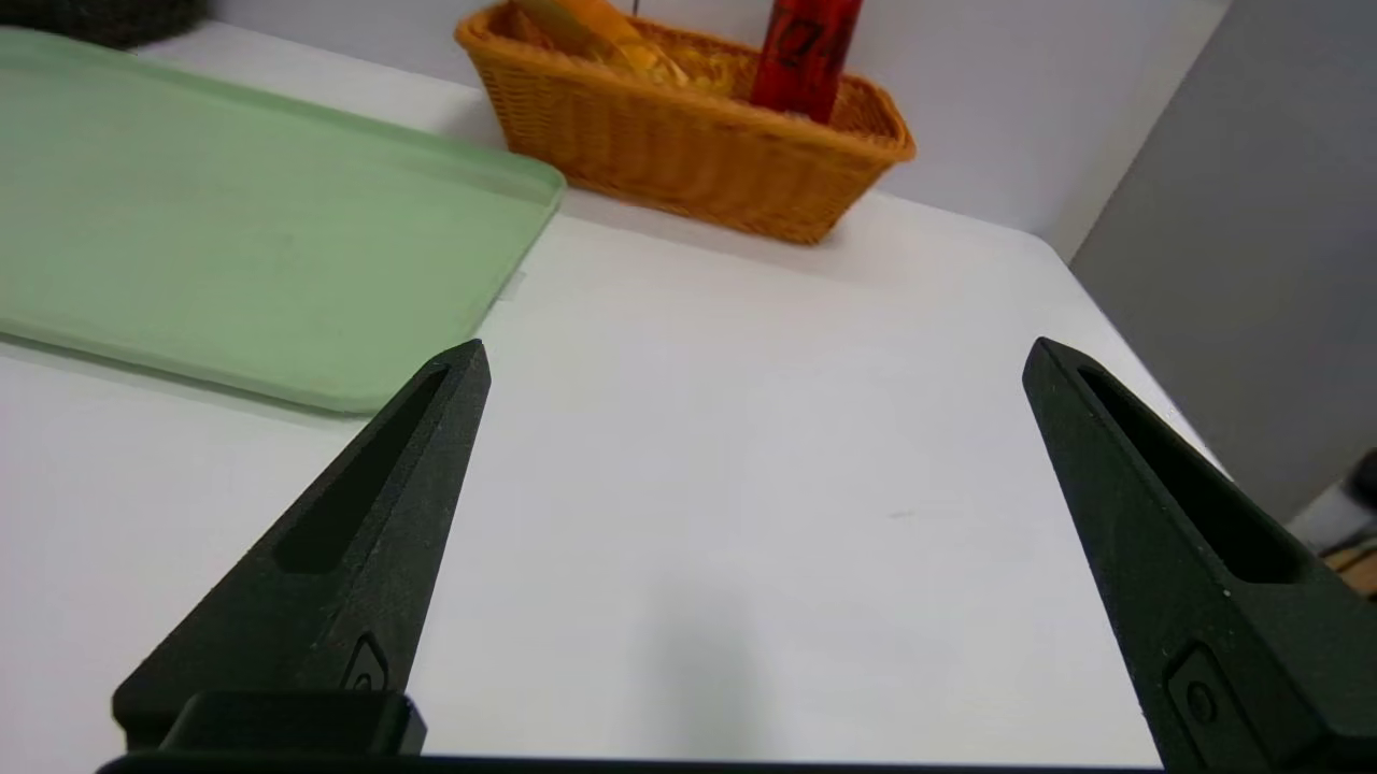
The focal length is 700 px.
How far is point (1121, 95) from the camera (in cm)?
55.8
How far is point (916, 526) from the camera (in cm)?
28.4
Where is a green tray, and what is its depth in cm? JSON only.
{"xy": [265, 243], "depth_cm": 33.6}
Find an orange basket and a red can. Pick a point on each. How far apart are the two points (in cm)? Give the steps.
Orange basket: at (705, 157), depth ≈ 43.7 cm
Red can: at (796, 60), depth ≈ 44.4 cm
Offset in the image plane ≈ 8.7 cm
Depth offset = 44.4 − 43.7 = 0.7 cm
Straight-line distance = √(offset in the image plane² + depth offset²) = √(8.7² + 0.7²) = 8.7 cm
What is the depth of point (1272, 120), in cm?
60.2
